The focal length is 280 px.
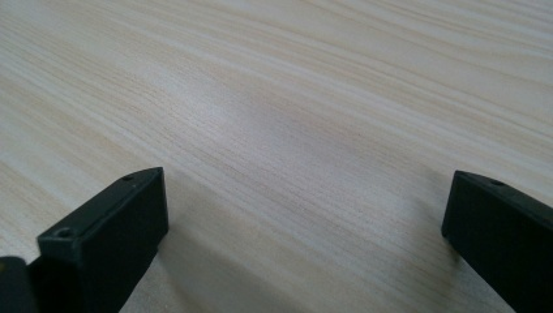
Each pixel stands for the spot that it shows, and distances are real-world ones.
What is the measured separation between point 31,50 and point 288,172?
5.43 inches

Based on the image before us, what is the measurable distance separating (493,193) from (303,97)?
78mm

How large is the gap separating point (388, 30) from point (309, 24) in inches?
1.55

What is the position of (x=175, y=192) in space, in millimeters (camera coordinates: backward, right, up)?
(-105, -37, -13)

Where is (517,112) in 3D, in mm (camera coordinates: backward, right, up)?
(-120, 103, 18)

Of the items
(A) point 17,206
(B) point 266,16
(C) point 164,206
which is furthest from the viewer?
(B) point 266,16

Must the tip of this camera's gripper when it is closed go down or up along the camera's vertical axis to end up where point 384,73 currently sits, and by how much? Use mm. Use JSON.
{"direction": "up", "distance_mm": 44}

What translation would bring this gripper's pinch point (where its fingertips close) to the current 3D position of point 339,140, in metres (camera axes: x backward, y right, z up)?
(-0.002, 0.017, 0.013)

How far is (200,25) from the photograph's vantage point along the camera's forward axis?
0.470 ft

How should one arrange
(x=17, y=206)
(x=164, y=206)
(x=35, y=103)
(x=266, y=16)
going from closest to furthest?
(x=164, y=206)
(x=17, y=206)
(x=35, y=103)
(x=266, y=16)

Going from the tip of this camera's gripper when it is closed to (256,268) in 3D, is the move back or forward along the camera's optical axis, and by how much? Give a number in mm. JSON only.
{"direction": "back", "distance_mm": 19}

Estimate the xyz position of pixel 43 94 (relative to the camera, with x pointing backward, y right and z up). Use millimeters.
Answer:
(-124, -103, 27)

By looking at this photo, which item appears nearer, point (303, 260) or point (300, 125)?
point (303, 260)

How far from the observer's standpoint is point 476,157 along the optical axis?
111mm

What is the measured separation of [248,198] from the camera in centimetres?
10.4

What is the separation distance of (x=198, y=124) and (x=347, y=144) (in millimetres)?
61

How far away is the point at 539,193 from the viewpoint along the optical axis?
0.10 metres

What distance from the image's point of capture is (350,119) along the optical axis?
0.389 feet

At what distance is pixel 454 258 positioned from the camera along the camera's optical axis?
9.5 cm

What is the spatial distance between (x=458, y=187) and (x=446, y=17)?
112 mm

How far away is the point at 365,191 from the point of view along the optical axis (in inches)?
4.14

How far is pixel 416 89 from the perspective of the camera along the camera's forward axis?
0.12 m

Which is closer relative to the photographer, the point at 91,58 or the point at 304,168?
the point at 304,168

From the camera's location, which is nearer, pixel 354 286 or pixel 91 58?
pixel 354 286

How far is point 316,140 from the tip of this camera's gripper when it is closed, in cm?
1.5

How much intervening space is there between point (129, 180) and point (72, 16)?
130mm

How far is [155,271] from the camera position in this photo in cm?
9.3
